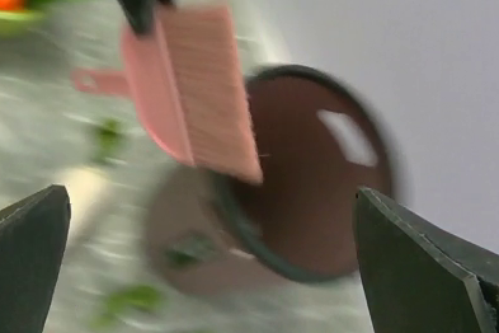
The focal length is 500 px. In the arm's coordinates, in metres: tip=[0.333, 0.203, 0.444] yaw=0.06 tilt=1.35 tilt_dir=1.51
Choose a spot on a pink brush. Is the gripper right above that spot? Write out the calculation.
Pink brush: pixel (182, 78)
Spot straight below the gripper: (34, 324)
Error right in the picture ≈ 0.042 m
Error up in the picture ≈ 0.139 m
Picture right, in the arm's axes = (cos(yaw), sin(yaw)) = (cos(0.06), sin(0.06)) = (0.998, 0.060)
Picture up, in the arm's axes = (-sin(yaw), cos(yaw)) = (-0.060, 0.998)
Move = error right × picture right + error up × picture up = 0.042 × (0.998, 0.060) + 0.139 × (-0.060, 0.998) = (0.034, 0.141) m
Goal = tip + move = (0.333, 0.203) + (0.034, 0.141) = (0.367, 0.344) m
Length of the move = √(0.034² + 0.141²) = 0.145 m
Lined up (within 0.02 m)? 0.145 ≥ 0.02, so no
